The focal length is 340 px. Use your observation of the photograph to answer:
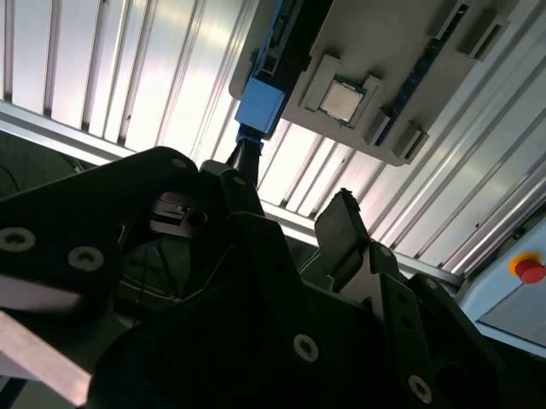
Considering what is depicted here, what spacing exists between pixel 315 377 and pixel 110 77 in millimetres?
364

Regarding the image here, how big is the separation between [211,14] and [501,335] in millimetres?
555

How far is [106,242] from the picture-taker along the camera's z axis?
0.226 feet

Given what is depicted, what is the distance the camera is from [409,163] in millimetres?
350

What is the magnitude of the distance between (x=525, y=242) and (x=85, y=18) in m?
0.52

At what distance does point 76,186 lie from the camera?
79 millimetres

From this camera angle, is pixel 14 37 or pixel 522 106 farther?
pixel 522 106

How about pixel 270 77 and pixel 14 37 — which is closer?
pixel 270 77

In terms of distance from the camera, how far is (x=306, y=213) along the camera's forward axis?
1.385 feet

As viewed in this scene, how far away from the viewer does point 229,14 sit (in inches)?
12.08

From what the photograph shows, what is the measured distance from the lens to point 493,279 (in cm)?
42.1

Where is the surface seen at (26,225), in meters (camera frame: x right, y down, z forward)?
(-0.047, 0.004, 0.064)

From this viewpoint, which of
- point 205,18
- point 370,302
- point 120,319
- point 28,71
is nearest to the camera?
point 120,319

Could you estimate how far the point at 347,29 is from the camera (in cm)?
30.3

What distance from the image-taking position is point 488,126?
0.36 m

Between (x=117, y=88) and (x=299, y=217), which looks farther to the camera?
(x=299, y=217)

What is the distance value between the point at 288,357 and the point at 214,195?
0.06 m

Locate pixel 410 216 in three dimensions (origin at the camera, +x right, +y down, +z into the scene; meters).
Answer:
(0.174, 0.017, 0.422)

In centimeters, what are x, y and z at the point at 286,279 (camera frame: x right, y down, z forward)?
(0.3, 1.8, 7.8)

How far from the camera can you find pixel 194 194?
101mm

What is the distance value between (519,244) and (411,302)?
397 mm

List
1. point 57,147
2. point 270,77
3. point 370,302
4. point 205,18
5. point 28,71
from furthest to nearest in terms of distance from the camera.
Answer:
point 57,147
point 28,71
point 205,18
point 270,77
point 370,302

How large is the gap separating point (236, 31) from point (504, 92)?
27.4cm
